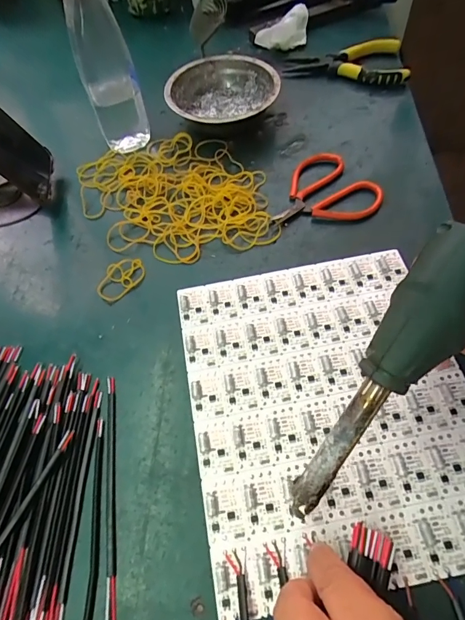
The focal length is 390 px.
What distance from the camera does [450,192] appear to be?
896 millimetres

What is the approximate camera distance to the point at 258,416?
0.287 m

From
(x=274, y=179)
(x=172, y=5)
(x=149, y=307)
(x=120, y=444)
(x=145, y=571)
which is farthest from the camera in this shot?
(x=172, y=5)

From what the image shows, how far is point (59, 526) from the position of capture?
25.7 cm

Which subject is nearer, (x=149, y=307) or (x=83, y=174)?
(x=149, y=307)

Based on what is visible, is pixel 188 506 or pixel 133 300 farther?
pixel 133 300

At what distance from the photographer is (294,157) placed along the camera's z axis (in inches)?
16.55

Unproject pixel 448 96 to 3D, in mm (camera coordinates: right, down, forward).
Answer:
(416, -410, 749)

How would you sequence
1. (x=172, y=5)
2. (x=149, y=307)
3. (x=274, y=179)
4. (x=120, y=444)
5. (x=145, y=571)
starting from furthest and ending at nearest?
(x=172, y=5) > (x=274, y=179) > (x=149, y=307) > (x=120, y=444) > (x=145, y=571)

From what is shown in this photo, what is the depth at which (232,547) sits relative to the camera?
246mm

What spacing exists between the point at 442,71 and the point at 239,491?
77.4 cm

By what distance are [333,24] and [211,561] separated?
60.4cm

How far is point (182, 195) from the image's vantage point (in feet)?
1.321

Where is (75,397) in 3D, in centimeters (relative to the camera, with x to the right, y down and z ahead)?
(-12.1, 6.7, 29.9)

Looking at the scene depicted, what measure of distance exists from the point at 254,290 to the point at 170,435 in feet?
0.462

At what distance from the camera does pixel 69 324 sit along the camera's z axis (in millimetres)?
338

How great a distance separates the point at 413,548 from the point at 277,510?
0.084m

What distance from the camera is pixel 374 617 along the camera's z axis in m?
0.174

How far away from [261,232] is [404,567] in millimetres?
282

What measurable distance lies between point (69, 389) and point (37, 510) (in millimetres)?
84

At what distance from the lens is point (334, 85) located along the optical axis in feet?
1.512

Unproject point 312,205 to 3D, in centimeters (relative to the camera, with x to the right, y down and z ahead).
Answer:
(7.9, -10.4, 38.6)

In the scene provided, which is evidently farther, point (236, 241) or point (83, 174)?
point (83, 174)
